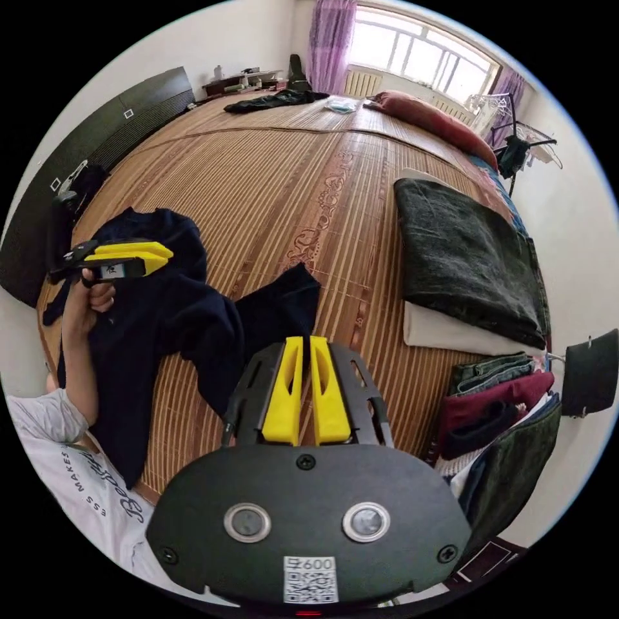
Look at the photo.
### Which is more close to camera, the point at [328, 292] or the point at [229, 216]?
The point at [328, 292]

### Which is more close to camera, the point at [318, 261] or the point at [173, 200]?
The point at [318, 261]

### Which is more close to camera, the point at [322, 326] or the point at [243, 160]?
The point at [322, 326]

